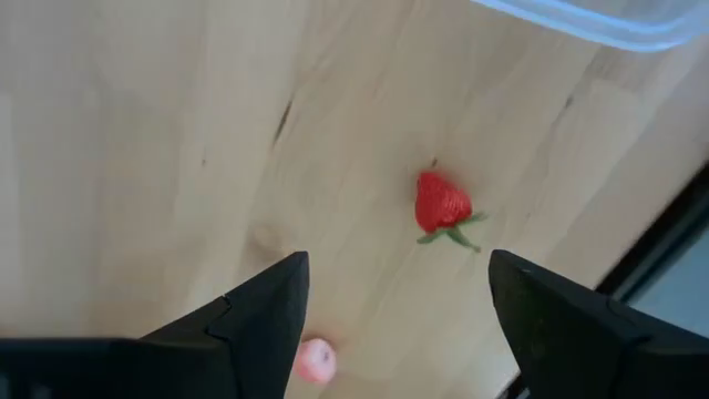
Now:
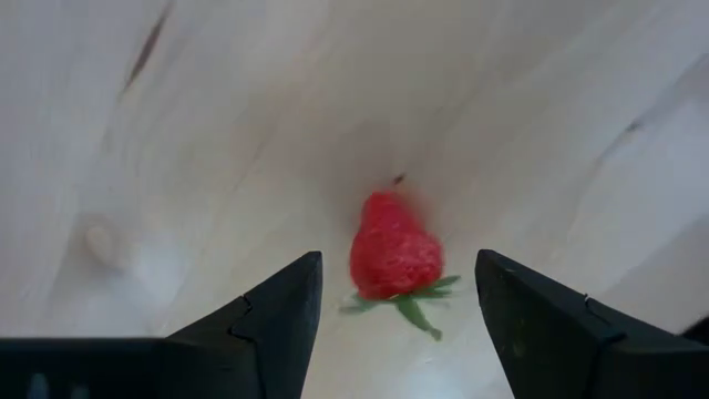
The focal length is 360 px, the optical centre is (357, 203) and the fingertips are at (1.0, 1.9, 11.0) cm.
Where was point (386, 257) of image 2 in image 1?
[435, 205]
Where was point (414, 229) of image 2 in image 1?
[449, 187]
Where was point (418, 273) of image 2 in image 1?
[457, 212]
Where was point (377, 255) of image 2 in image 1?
[429, 205]
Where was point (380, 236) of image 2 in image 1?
[430, 197]
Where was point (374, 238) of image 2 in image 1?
[426, 197]
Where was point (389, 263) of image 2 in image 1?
[438, 209]
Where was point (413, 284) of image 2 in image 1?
[455, 218]
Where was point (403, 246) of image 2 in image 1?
[445, 199]
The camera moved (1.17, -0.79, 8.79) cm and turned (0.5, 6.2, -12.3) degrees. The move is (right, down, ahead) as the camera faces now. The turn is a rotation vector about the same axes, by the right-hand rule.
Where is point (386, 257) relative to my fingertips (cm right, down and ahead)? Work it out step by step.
Match in image 1: (435, 205)
Lens distortion: small
With the camera's turn undone = (435, 205) rotated by (-0.5, -6.2, 12.3) degrees = (393, 220)
Parallax in y = 220 - 257 = -37 px
Pixels from centre = 220 - 203 = 17 px
Depth = (focal length * move down - pixels from centre * move ahead) / parallax = (360 * (-0.79) - 17 * 8.79) / (-37) = (-284.4 - 149.43) / (-37) = -433.83 / (-37) = 11.7 cm
Right of the camera = (x - centre x) * depth / focal length = (386 - 357) * 11.7 / 360 = 0.9 cm
Down from the camera = (y - centre y) * depth / focal length = (257 - 203) * 11.7 / 360 = 1.8 cm
Offset = (right, down, depth) - fingertips = (0.9, 1.8, 11.7) - (1.0, 1.9, 11.0) = (-0.1, -0.1, 0.7) cm
Between the fingers? maybe
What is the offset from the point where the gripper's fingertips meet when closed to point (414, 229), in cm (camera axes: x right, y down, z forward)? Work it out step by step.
Match in image 1: (449, 187)
Lens distortion: small
With the camera's turn undone = (449, 187) rotated by (-0.5, -6.2, 12.3) degrees = (410, 206)
Parallax in y = 206 - 229 = -23 px
Pixels from centre = 206 - 203 = 3 px
Depth = (focal length * move down - pixels from centre * move ahead) / parallax = (360 * (-0.79) - 3 * 8.79) / (-23) = (-284.4 - 26.37) / (-23) = -310.77 / (-23) = 13.5 cm
Right of the camera = (x - centre x) * depth / focal length = (414 - 357) * 13.5 / 360 = 2.1 cm
Down from the camera = (y - centre y) * depth / focal length = (229 - 203) * 13.5 / 360 = 1.0 cm
Offset = (right, down, depth) - fingertips = (2.1, 1.0, 13.5) - (1.0, 1.9, 11.0) = (1.1, -0.9, 2.5) cm
Between the fingers? no
